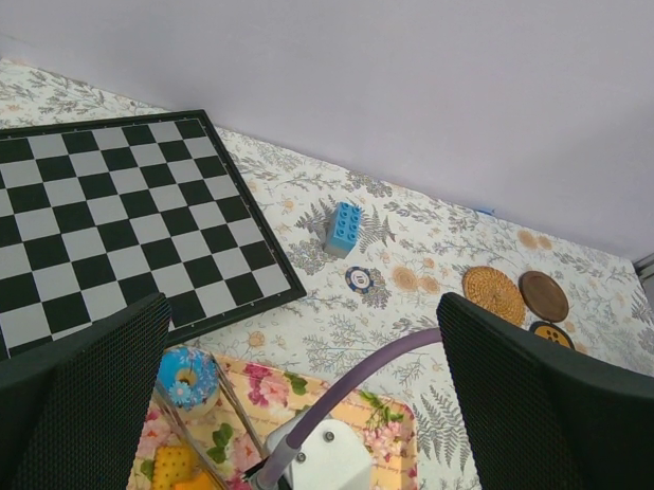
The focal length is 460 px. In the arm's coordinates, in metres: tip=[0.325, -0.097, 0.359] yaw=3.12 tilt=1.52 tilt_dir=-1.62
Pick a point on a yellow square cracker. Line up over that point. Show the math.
Yellow square cracker: pixel (174, 457)
Going straight down, the gripper lands at: (175, 473)
Gap right in the picture ≈ -0.003 m
Gap up in the picture ≈ 0.013 m
Picture right, in the arm's axes = (cos(yaw), sin(yaw)) = (cos(3.12), sin(3.12)) = (-1.000, 0.022)
Picture up, in the arm's axes = (-sin(yaw), cos(yaw)) = (-0.022, -1.000)
Move = gap right × picture right + gap up × picture up = -0.003 × (-1.000, 0.022) + 0.013 × (-0.022, -1.000) = (0.003, -0.013) m
Target = tip + move = (0.325, -0.097) + (0.003, -0.013) = (0.328, -0.110) m
Length of the move = √(0.003² + (-0.013)²) = 0.013 m
Lined up already (within 0.02 m)? 0.013 < 0.02, so yes
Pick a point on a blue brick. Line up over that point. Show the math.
Blue brick: pixel (342, 235)
Going straight down, the gripper lands at: (175, 473)
Gap right in the picture ≈ 0.160 m
Gap up in the picture ≈ 0.286 m
Picture right, in the arm's axes = (cos(yaw), sin(yaw)) = (cos(3.12), sin(3.12)) = (-1.000, 0.022)
Picture up, in the arm's axes = (-sin(yaw), cos(yaw)) = (-0.022, -1.000)
Move = gap right × picture right + gap up × picture up = 0.160 × (-1.000, 0.022) + 0.286 × (-0.022, -1.000) = (-0.166, -0.282) m
Target = tip + move = (0.325, -0.097) + (-0.166, -0.282) = (0.159, -0.379) m
Length of the move = √((-0.166)² + (-0.282)²) = 0.327 m
Lined up already (within 0.02 m)? 0.327 ≥ 0.02, so no
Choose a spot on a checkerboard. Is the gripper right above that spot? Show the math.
Checkerboard: pixel (106, 212)
Going straight down, the gripper lands at: (175, 473)
Gap right in the picture ≈ -0.122 m
Gap up in the picture ≈ 0.256 m
Picture right, in the arm's axes = (cos(yaw), sin(yaw)) = (cos(3.12), sin(3.12)) = (-1.000, 0.022)
Picture up, in the arm's axes = (-sin(yaw), cos(yaw)) = (-0.022, -1.000)
Move = gap right × picture right + gap up × picture up = -0.122 × (-1.000, 0.022) + 0.256 × (-0.022, -1.000) = (0.116, -0.259) m
Target = tip + move = (0.325, -0.097) + (0.116, -0.259) = (0.441, -0.356) m
Length of the move = √(0.116² + (-0.259)²) = 0.284 m
Lined up (within 0.02 m)? 0.284 ≥ 0.02, so no
